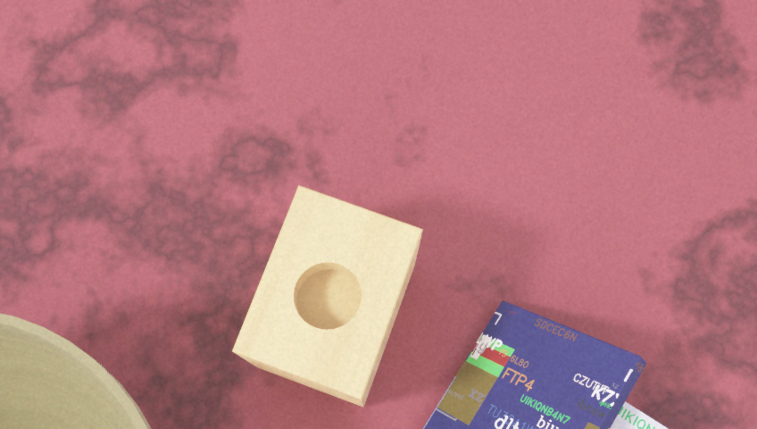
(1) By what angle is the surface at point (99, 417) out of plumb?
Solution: Approx. 33 deg
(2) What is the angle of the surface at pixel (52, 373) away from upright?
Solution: Approx. 28 deg
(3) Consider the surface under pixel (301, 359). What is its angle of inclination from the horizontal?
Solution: Approx. 0 deg
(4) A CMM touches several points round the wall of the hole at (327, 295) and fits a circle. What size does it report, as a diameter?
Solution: Approx. 2.4 cm
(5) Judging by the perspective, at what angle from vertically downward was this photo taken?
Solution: Approx. 14 deg
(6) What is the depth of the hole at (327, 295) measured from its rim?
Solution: Approx. 1.4 cm
